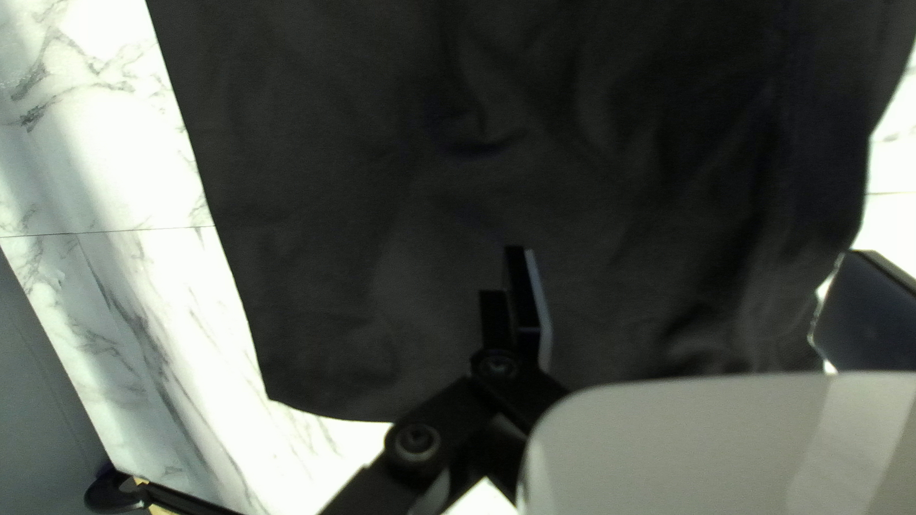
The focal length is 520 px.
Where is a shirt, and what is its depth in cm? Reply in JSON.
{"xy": [591, 172], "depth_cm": 22.0}
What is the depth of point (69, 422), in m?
0.619
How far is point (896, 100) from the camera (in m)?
0.171
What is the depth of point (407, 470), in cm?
8.9
